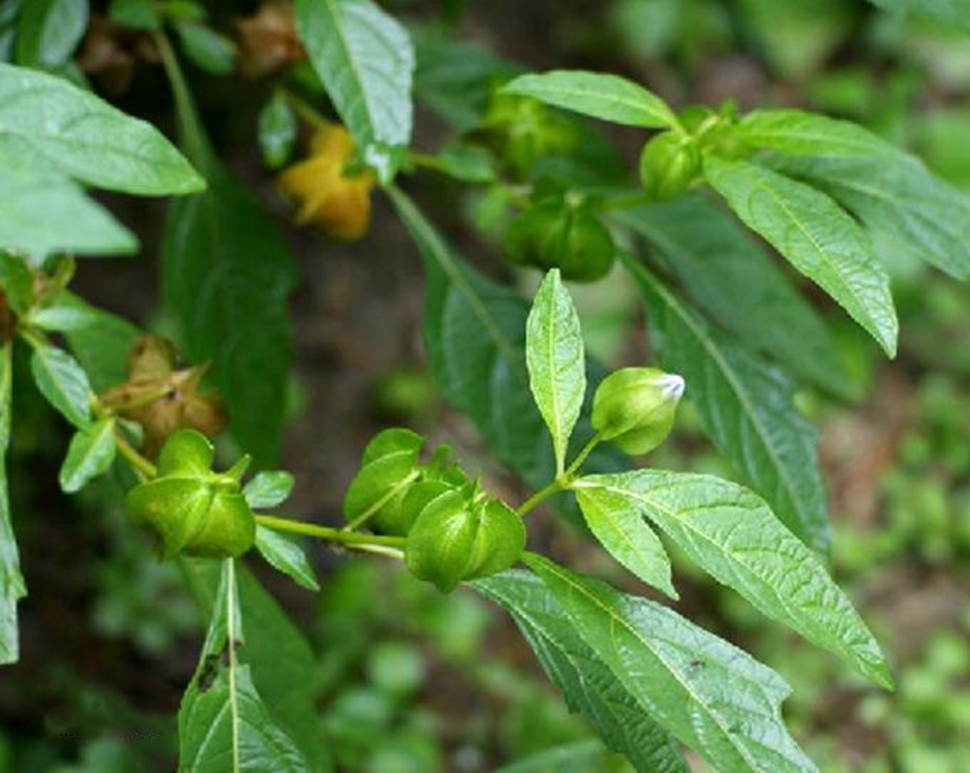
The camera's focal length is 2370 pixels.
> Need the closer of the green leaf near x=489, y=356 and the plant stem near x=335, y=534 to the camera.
The plant stem sits closer.
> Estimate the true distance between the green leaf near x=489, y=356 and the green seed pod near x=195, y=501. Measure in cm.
Straight line: 11.6 cm.
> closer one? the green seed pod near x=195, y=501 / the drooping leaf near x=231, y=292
The green seed pod, it seems.
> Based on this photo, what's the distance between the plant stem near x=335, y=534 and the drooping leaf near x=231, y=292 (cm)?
roughly 12.8 cm
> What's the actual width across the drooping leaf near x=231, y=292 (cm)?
My estimate is 2.8 cm.
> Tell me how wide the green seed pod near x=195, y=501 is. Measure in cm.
I'd estimate 2.2 cm.
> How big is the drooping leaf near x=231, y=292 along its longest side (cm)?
I make the drooping leaf near x=231, y=292 about 8.6 cm.
